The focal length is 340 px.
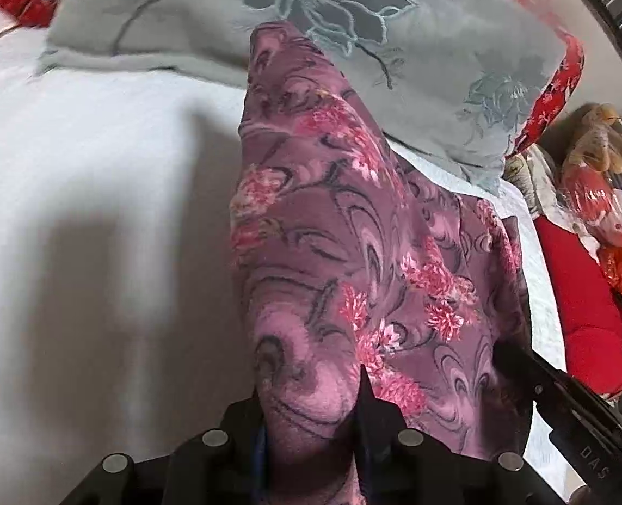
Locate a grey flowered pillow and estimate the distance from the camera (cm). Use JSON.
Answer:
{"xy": [329, 13], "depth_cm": 27.4}

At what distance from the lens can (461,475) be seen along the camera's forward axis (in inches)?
2.43

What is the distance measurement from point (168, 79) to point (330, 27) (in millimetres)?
171

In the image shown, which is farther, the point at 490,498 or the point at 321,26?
the point at 321,26

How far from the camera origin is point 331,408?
8.7 cm

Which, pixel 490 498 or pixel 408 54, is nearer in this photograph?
pixel 490 498

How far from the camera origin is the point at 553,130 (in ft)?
2.521

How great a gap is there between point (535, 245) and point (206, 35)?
1.829 feet

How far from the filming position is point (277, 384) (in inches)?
3.46

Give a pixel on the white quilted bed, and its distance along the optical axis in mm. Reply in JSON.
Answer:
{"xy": [30, 236], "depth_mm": 171}

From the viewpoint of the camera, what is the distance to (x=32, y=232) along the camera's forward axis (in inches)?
6.82

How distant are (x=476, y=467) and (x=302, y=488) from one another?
0.050 meters

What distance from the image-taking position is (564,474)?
0.292m

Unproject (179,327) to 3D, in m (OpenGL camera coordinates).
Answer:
(-0.082, -0.045, -0.193)

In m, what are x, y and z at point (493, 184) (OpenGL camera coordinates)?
(0.278, 0.111, -0.455)

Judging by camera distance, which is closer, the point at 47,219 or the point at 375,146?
the point at 375,146

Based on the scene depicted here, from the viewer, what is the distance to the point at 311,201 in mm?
117

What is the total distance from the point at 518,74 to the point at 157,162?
0.430m

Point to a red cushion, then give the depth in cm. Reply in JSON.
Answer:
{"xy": [584, 302], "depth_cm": 53.0}

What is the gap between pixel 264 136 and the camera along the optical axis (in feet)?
0.459
